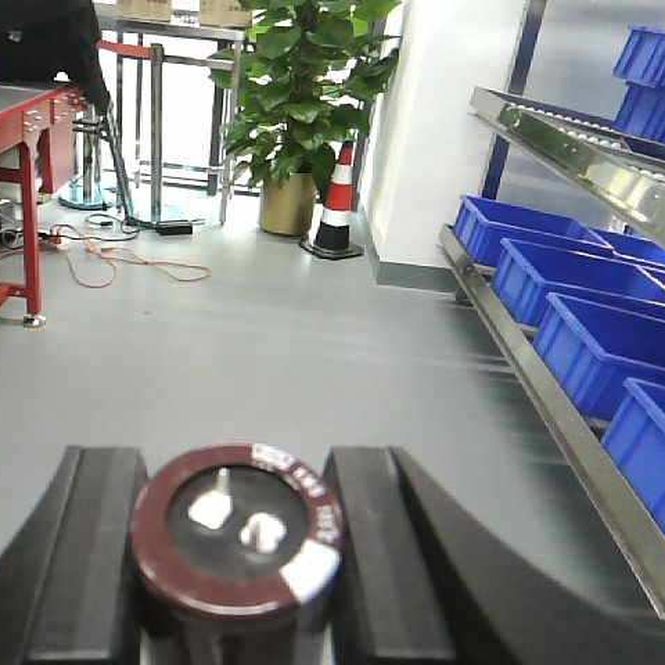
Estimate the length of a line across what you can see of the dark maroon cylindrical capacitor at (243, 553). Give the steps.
Real span ≈ 2.6 cm
Endpoints: (133, 553), (340, 553)
Span in the image = 340 − 133 = 207 px
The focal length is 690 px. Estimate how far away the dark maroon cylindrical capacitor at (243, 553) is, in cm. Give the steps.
Distance from the camera = focal length × real span ÷ span in the image = 690 × 2.6 ÷ 207 = 8.7 cm
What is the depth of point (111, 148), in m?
2.894
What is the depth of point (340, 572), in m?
0.090
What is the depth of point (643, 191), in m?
1.330
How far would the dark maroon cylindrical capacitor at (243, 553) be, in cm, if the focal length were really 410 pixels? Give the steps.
Distance from the camera = focal length × real span ÷ span in the image = 410 × 2.6 ÷ 207 = 5.1 cm
